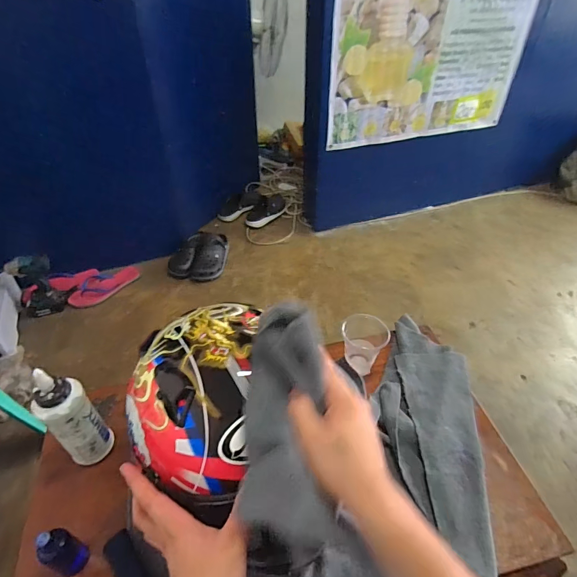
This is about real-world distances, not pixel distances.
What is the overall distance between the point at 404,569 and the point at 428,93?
1674 mm

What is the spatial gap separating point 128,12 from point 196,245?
2.602 feet

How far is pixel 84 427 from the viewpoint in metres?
0.52

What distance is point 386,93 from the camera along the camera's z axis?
4.942 feet

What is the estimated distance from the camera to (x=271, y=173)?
81.85 inches

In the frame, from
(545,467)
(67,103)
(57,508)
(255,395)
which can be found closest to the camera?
(255,395)

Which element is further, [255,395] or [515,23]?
[515,23]

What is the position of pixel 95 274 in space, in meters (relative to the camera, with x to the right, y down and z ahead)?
(-0.777, -0.055, 1.544)

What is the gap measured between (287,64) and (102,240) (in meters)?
1.35

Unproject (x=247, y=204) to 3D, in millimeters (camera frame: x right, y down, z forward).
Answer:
(-205, -418, 1904)

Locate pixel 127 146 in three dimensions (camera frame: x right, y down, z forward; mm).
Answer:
(-645, -569, 1540)

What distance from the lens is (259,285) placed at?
153.6cm

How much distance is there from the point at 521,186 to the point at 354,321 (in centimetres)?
176.8

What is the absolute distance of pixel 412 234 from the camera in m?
1.81

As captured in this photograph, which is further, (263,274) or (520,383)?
(263,274)

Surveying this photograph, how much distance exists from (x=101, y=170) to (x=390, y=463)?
1551mm

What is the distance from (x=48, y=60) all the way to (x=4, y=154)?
0.37 m

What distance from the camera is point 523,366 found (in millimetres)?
1294

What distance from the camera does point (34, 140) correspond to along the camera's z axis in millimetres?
1416

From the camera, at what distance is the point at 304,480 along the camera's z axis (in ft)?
1.10

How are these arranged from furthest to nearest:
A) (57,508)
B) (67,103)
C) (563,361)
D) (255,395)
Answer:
(67,103), (563,361), (57,508), (255,395)

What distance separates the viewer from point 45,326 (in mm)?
1366

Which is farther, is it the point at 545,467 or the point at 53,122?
the point at 53,122
